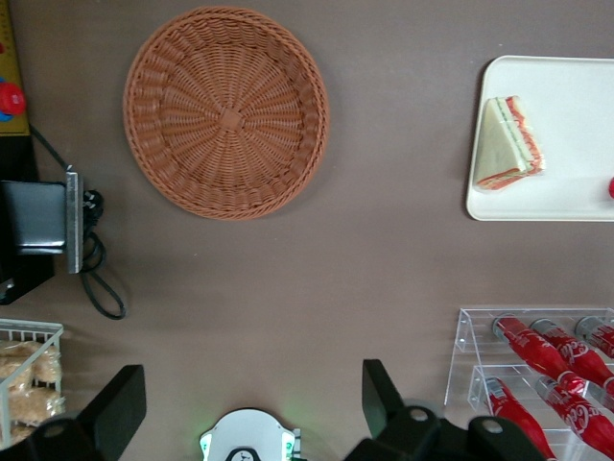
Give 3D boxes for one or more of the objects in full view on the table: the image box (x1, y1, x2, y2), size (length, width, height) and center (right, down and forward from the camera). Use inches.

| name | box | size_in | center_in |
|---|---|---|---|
| round wicker basket | [124, 8, 329, 220] | [11.3, 11.2, 2.0] | [-4.6, -6.5, 22.3] |

